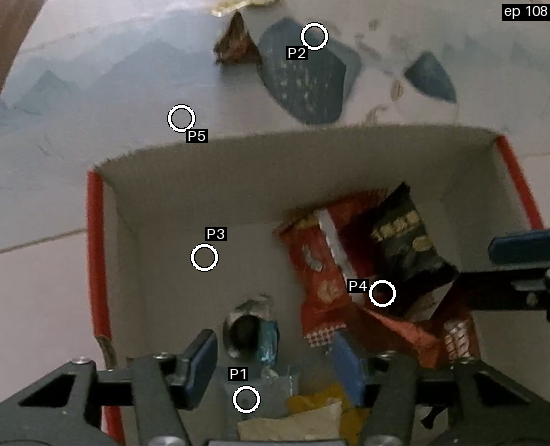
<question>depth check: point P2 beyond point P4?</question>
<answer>Yes</answer>
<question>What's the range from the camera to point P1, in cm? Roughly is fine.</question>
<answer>23</answer>
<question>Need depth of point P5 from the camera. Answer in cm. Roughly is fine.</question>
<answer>34</answer>
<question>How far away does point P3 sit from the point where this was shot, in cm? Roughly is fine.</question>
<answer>28</answer>
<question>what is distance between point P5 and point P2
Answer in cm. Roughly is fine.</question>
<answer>20</answer>
